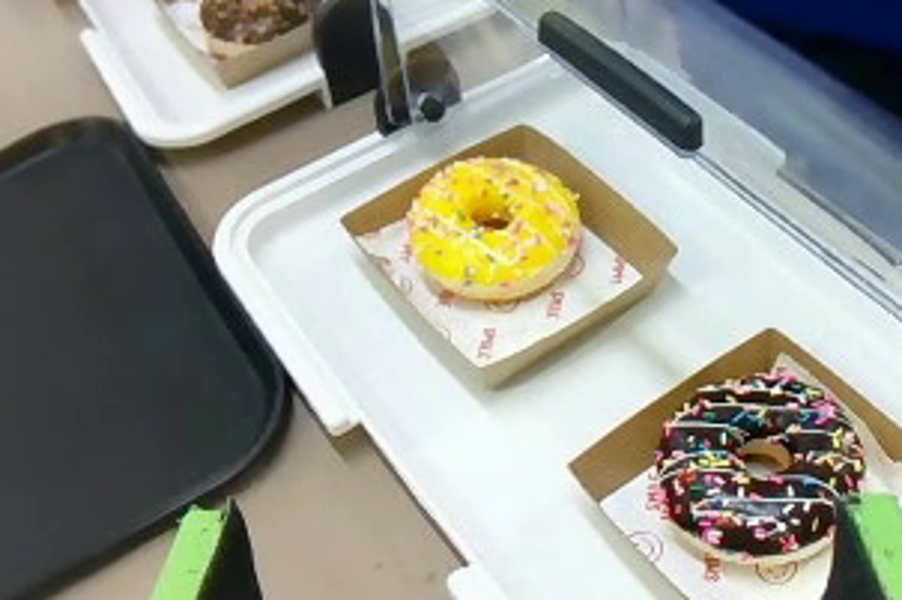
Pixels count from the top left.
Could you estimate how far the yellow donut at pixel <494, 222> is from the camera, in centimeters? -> 59.6 centimeters.
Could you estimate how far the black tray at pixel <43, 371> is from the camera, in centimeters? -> 55.2 centimeters.
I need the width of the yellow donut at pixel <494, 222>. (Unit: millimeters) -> 92 millimeters.
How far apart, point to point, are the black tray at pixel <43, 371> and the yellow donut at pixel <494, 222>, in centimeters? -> 27.6 centimeters.
